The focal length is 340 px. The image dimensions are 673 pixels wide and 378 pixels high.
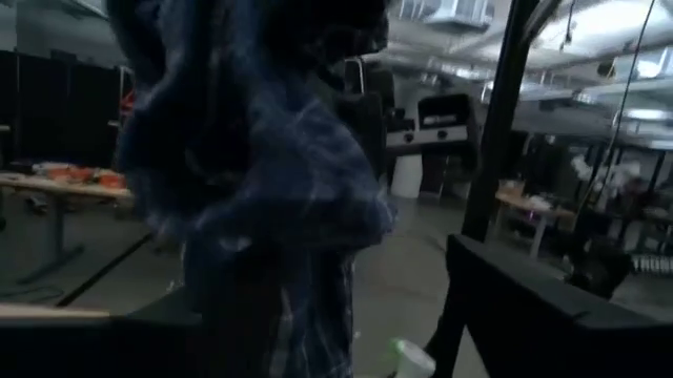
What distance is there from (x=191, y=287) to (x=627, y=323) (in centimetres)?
7.7

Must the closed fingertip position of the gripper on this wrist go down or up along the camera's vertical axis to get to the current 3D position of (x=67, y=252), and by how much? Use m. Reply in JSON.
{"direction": "down", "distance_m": 0.501}

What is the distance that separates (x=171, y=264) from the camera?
3.032 metres

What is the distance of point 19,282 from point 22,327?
10.886 ft

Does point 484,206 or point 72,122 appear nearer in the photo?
point 484,206

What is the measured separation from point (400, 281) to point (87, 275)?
2690 mm

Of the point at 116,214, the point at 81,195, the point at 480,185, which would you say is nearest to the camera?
the point at 480,185

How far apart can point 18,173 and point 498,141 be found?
3093mm

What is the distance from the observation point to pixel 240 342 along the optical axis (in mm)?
71

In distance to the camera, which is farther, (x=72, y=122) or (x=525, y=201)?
(x=525, y=201)

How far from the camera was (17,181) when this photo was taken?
2.247 m

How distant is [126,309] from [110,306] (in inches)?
4.37

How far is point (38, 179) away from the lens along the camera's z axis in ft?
7.598

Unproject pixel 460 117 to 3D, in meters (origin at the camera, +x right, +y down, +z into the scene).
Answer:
(0.082, -0.051, 0.230)

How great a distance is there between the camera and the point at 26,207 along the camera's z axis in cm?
368.3

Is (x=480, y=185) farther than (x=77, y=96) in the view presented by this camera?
No

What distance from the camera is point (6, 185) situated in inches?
87.06

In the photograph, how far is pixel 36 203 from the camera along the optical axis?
3.752 metres

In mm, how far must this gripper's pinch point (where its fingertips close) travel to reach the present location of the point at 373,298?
3014

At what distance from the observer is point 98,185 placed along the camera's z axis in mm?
2392

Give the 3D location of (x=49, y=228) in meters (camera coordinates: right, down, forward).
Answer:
(-2.268, 0.284, 2.643)

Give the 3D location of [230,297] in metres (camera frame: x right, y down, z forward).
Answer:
(-0.021, 0.021, 0.067)

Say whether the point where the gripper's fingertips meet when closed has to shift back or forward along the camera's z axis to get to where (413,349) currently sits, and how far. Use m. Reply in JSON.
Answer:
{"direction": "forward", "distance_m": 0.506}

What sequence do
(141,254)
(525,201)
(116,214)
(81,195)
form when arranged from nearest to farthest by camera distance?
(81,195), (141,254), (116,214), (525,201)

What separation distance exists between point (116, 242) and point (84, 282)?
795mm

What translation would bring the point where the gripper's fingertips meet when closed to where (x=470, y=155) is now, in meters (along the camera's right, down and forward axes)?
(0.076, -0.043, 0.113)

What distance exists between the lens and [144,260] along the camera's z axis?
301.6 centimetres
